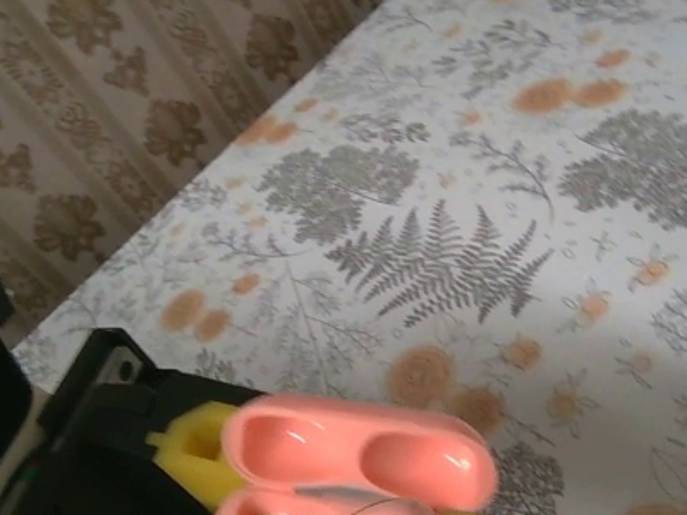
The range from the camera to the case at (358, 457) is 14 centimeters.
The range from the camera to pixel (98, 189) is 66 centimeters.
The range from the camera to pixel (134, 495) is 18 centimeters.
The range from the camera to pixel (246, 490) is 15 centimeters.
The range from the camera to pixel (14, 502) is 16 centimeters.
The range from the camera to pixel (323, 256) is 47 centimeters.
